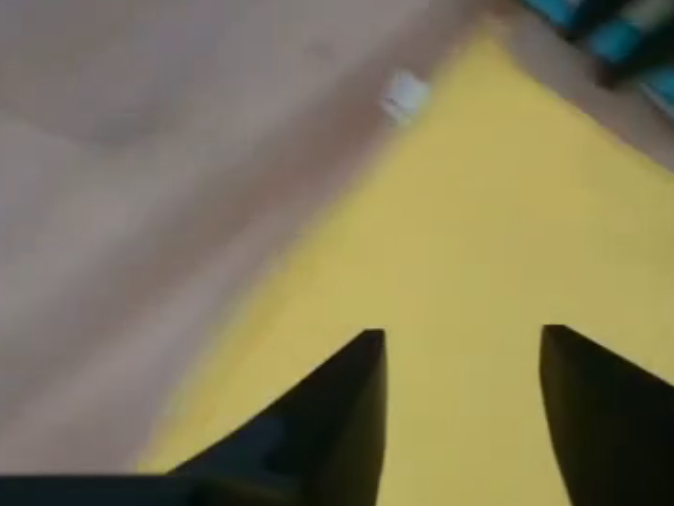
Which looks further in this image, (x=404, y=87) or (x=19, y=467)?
(x=404, y=87)

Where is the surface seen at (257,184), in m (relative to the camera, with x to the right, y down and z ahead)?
(-0.036, -0.032, 0.288)

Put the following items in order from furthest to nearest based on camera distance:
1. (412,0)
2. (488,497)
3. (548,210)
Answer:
(412,0), (548,210), (488,497)

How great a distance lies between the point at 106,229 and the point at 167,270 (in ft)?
0.113

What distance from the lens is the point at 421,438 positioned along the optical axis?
0.244 meters

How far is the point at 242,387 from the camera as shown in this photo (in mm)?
254

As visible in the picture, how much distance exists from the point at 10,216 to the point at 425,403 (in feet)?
0.653

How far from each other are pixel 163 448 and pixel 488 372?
133 millimetres

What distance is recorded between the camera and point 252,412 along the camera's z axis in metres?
0.250

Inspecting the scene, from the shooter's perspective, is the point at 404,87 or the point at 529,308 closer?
the point at 529,308

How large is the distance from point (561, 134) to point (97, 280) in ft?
0.743

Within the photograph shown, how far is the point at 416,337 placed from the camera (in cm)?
25.9

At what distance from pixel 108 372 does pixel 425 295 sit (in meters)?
0.134

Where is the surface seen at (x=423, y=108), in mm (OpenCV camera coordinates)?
(44, -72, 303)

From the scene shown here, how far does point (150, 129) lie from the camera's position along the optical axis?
0.987 ft

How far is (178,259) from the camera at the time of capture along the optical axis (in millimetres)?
275

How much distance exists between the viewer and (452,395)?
0.250m

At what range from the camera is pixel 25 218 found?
284 mm

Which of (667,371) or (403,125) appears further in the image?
(403,125)

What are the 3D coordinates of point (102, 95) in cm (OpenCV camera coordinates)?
(-11.2, -7.7, 30.8)

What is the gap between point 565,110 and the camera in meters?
0.301

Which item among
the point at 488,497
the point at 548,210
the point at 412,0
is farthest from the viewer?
the point at 412,0

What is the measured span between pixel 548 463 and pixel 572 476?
0.552 ft
